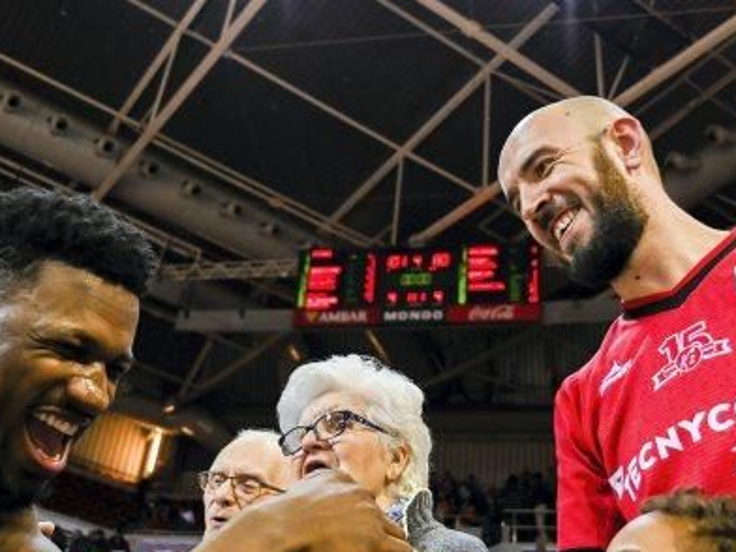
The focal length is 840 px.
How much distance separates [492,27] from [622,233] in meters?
8.48

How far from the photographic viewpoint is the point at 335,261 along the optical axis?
1133cm

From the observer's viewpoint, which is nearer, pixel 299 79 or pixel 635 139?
pixel 635 139

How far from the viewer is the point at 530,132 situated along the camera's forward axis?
237cm

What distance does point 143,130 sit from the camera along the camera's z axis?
1141cm

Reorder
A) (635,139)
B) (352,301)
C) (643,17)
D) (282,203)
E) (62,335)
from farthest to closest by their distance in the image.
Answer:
(282,203), (352,301), (643,17), (635,139), (62,335)

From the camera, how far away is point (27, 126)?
11.1m

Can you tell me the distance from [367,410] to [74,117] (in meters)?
10.8

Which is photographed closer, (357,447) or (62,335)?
(62,335)

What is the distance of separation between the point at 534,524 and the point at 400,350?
15.9 ft

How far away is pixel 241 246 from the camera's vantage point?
1285 centimetres

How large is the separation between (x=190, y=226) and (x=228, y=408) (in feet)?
26.1

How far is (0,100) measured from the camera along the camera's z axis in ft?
36.2

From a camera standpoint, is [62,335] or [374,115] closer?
[62,335]

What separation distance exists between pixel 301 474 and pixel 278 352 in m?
15.6

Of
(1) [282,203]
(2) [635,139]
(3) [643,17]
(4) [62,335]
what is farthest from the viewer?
(1) [282,203]

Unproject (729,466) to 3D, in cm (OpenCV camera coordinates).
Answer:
(71, 37, 164)

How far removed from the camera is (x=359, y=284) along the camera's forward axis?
11048 mm

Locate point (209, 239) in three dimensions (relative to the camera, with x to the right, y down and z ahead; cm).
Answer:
(-243, -57, 1292)

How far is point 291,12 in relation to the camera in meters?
10.2

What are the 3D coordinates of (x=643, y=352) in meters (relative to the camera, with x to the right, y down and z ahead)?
(0.64, 0.17, 1.92)

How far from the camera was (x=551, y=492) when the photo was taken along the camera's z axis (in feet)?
49.0

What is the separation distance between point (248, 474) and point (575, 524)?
6.21 ft
